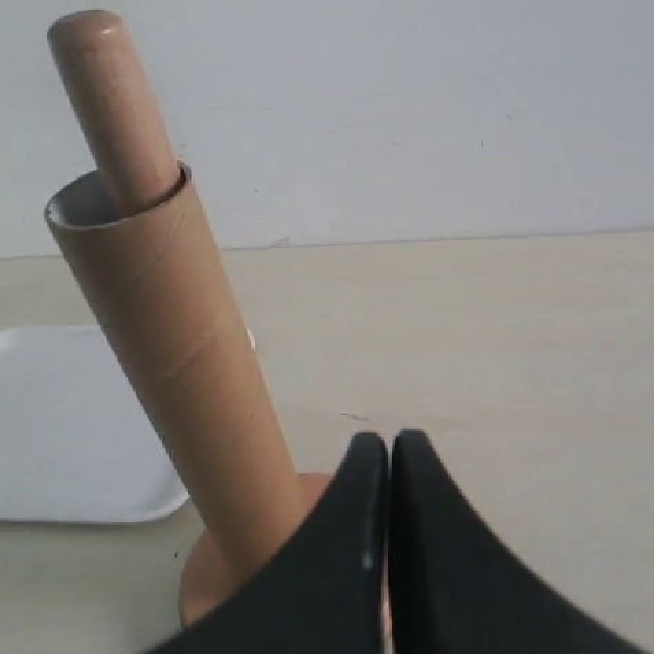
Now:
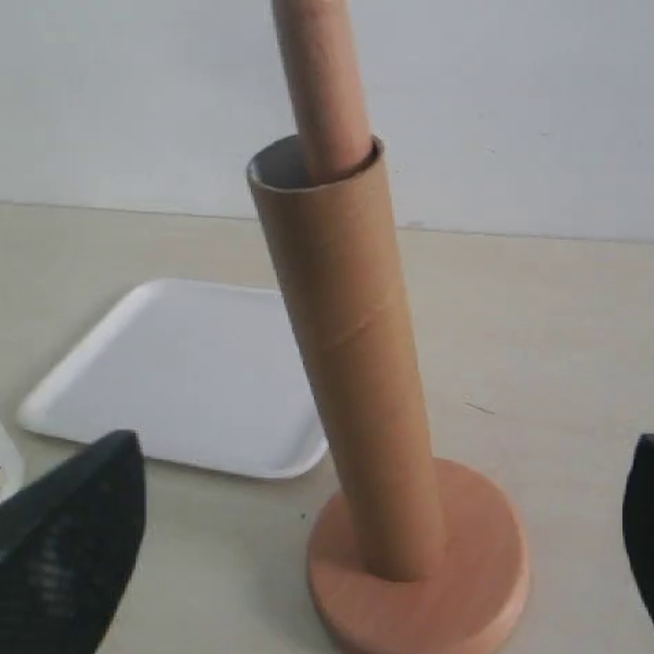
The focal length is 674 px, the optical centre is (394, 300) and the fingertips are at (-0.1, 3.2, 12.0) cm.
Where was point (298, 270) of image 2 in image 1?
[111, 307]
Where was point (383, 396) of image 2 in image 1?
[227, 422]
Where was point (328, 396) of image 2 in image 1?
[170, 430]
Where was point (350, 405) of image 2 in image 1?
[193, 436]
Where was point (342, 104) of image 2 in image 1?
[137, 134]
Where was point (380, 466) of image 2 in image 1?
[236, 493]
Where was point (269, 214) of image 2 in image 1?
[71, 253]
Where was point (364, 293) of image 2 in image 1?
[188, 321]
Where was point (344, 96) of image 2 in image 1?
[139, 126]
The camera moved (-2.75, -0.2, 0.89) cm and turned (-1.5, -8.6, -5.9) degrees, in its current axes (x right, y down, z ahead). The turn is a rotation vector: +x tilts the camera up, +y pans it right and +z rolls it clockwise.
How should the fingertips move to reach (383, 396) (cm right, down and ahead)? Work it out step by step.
Match in image 1: (227, 422)
Lens distortion: small
Corrected for the turn = (227, 422) rotated by (1.5, 8.6, 5.9) degrees = (321, 389)
Disparity in x = 321 - 383 = -62 px
Pixels from centre = 321 - 394 = -73 px
Depth = (focal length * move right - pixels from centre * move ahead) / disparity = (674 * (-2.75) - (-73) * 0.89) / (-62) = (-1853.5 - (-64.97)) / (-62) = -1788.53 / (-62) = 28.8 cm
Right of the camera = (x - centre x) * depth / focal length = (383 - 394) * 28.8 / 674 = -0.5 cm
Down from the camera = (y - centre y) * depth / focal length = (396 - 300) * 28.8 / 674 = 4.1 cm
Offset = (right, down, depth) - fingertips = (-0.5, 4.1, 28.8) - (-0.1, 3.2, 12.0) = (-0.4, 0.9, 16.8) cm
If I closed now, would that point be between the fingertips? no
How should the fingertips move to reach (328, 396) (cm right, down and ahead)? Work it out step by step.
Match in image 1: (170, 430)
Lens distortion: small
Corrected for the turn = (170, 430) rotated by (1.5, 8.6, 5.9) degrees = (268, 390)
Disparity in x = 268 - 328 = -60 px
Pixels from centre = 268 - 394 = -126 px
Depth = (focal length * move right - pixels from centre * move ahead) / disparity = (674 * (-2.75) - (-126) * 0.89) / (-60) = (-1853.5 - (-112.14)) / (-60) = -1741.36 / (-60) = 29.0 cm
Right of the camera = (x - centre x) * depth / focal length = (328 - 394) * 29.0 / 674 = -2.8 cm
Down from the camera = (y - centre y) * depth / focal length = (396 - 300) * 29.0 / 674 = 4.1 cm
Offset = (right, down, depth) - fingertips = (-2.8, 4.1, 29.0) - (-0.1, 3.2, 12.0) = (-2.7, 0.9, 17.0) cm
If I closed now, would that point be between the fingertips? no
